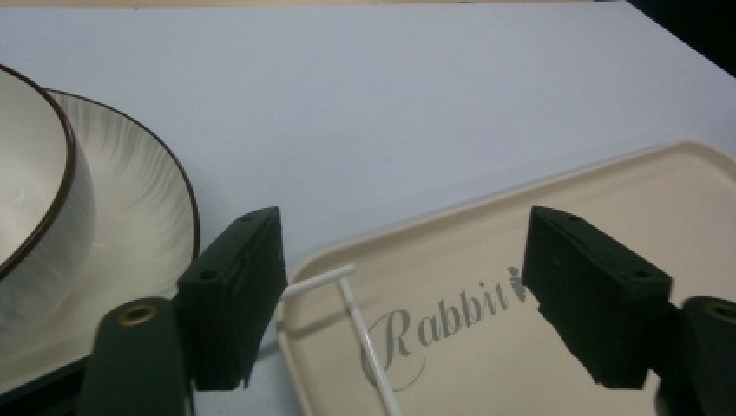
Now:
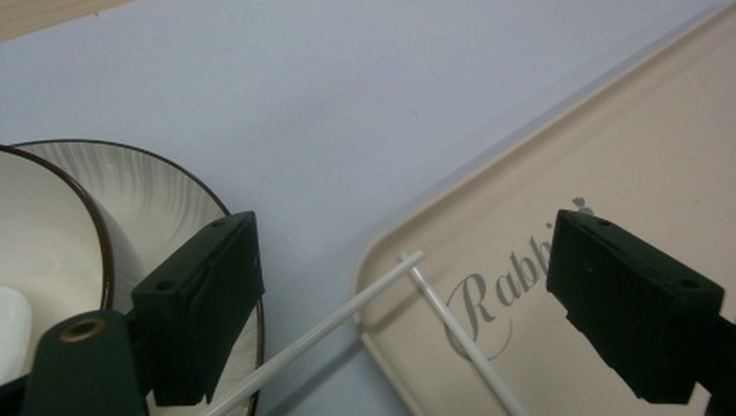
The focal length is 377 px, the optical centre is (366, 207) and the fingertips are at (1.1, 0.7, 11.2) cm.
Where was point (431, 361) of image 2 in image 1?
[339, 378]
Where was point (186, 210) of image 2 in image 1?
[155, 181]
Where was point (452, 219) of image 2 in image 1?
[395, 256]
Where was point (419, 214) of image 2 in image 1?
[364, 241]
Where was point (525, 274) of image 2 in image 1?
[448, 321]
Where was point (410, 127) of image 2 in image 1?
[381, 171]
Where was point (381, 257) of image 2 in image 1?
[319, 270]
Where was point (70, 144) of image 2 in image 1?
[69, 98]
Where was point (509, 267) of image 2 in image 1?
[435, 312]
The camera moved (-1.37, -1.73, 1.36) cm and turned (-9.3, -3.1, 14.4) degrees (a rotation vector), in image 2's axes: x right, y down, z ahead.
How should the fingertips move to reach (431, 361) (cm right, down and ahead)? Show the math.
Same point in image 1: (339, 378)
Lens distortion: small
With the camera's turn undone = (339, 378) rotated by (9.3, 3.1, -14.4) degrees = (394, 308)
Disparity in y = 308 - 361 = -53 px
Pixels from centre = 308 - 207 = 101 px
Depth = (focal length * move down - pixels from centre * move ahead) / disparity = (377 * (-1.73) - 101 * 1.36) / (-53) = (-652.21 - 137.36) / (-53) = -789.57 / (-53) = 14.9 cm
Right of the camera = (x - centre x) * depth / focal length = (431 - 366) * 14.9 / 377 = 2.6 cm
Down from the camera = (y - centre y) * depth / focal length = (361 - 207) * 14.9 / 377 = 6.1 cm
From the fingertips = (right, down, depth) - fingertips = (2.6, 6.1, 14.9) - (1.1, 0.7, 11.2) = (1.5, 5.4, 3.7) cm
Between the fingers? no
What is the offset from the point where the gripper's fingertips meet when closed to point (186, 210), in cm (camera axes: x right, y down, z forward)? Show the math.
Same point in image 1: (155, 181)
Lens distortion: small
With the camera's turn undone = (155, 181) rotated by (9.3, 3.1, -14.4) degrees = (171, 171)
Disparity in y = 171 - 210 = -39 px
Pixels from centre = 171 - 207 = -36 px
Depth = (focal length * move down - pixels from centre * move ahead) / disparity = (377 * (-1.73) - (-36) * 1.36) / (-39) = (-652.21 - (-48.96)) / (-39) = -603.25 / (-39) = 15.5 cm
Right of the camera = (x - centre x) * depth / focal length = (186 - 366) * 15.5 / 377 = -7.4 cm
Down from the camera = (y - centre y) * depth / focal length = (210 - 207) * 15.5 / 377 = 0.1 cm
From the fingertips = (right, down, depth) - fingertips = (-7.4, 0.1, 15.5) - (1.1, 0.7, 11.2) = (-8.5, -0.6, 4.3) cm
Between the fingers? no
